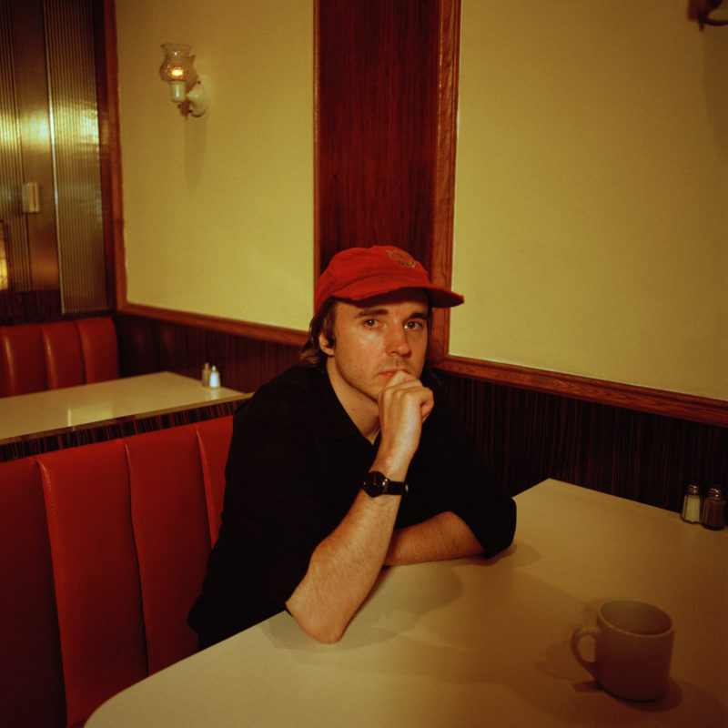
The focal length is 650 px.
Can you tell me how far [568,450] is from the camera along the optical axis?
5.75ft

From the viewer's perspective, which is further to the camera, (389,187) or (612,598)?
(389,187)

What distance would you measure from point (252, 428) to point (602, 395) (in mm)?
936

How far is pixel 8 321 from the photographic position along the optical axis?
329 cm

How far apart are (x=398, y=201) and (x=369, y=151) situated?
0.72ft

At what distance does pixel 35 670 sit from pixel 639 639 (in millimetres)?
1055

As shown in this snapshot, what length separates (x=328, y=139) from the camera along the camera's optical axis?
232 centimetres

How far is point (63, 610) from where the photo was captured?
1.24 m

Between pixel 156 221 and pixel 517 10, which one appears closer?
pixel 517 10

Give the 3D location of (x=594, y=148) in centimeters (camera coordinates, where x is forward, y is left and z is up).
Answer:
(165, -59, 55)

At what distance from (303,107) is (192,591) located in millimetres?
1758

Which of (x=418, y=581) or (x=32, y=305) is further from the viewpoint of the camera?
(x=32, y=305)

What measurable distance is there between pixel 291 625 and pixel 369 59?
71.2 inches

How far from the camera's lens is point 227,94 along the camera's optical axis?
2746 millimetres

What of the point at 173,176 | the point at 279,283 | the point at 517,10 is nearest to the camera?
the point at 517,10

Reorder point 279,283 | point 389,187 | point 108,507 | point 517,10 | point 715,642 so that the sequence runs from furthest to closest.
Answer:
point 279,283, point 389,187, point 517,10, point 108,507, point 715,642

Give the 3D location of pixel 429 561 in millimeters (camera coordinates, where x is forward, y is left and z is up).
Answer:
(1255, -128, -382)

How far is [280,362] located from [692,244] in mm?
1610

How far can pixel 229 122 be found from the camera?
2.76 m

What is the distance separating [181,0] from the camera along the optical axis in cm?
290

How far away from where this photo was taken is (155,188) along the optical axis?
324 cm

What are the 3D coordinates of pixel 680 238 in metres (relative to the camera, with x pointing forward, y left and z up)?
(1.53, -0.75, 0.30)

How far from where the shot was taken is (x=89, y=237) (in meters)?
3.52
